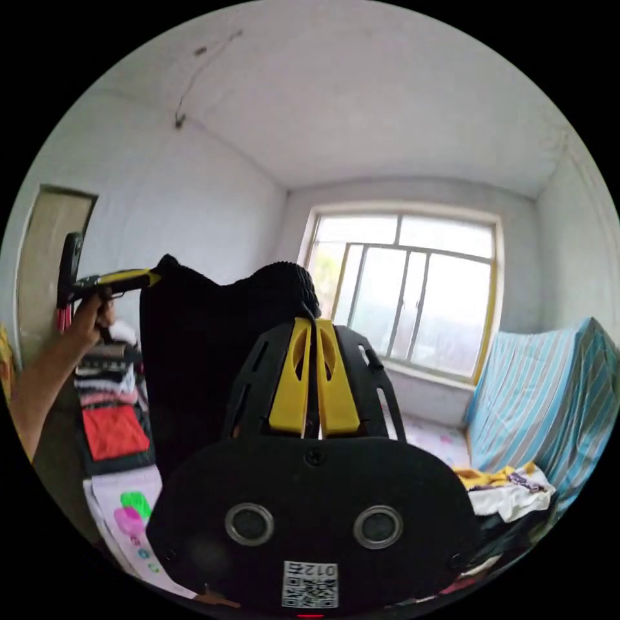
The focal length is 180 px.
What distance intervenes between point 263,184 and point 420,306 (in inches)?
107.99

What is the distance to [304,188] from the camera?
2.565 metres

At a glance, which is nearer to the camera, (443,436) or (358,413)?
(358,413)

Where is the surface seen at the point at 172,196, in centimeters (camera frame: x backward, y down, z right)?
(-134.4, -127.5, -147.9)

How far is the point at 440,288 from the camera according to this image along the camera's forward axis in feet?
5.811

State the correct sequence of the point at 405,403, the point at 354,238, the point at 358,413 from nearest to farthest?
1. the point at 358,413
2. the point at 405,403
3. the point at 354,238

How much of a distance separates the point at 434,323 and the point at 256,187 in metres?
2.961

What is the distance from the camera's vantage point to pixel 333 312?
2.439 m

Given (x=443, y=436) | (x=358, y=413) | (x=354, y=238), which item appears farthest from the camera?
(x=354, y=238)

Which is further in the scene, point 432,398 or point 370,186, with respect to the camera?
point 370,186

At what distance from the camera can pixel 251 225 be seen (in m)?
2.343

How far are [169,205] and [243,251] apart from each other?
3.893ft

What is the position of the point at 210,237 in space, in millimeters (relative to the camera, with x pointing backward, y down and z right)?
(-1907, -952, -1214)

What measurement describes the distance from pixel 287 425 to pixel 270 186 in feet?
10.294

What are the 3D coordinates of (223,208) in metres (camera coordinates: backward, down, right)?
(-1.910, -1.343, -1.100)

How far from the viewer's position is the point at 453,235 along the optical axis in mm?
1694

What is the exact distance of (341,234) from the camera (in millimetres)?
2472

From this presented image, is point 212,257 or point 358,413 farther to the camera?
point 212,257

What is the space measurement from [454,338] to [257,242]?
9.486 feet

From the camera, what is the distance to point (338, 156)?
1.717 m

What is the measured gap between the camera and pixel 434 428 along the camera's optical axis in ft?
4.514

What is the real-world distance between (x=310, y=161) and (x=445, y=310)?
251.1cm

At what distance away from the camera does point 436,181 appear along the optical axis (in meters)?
1.561
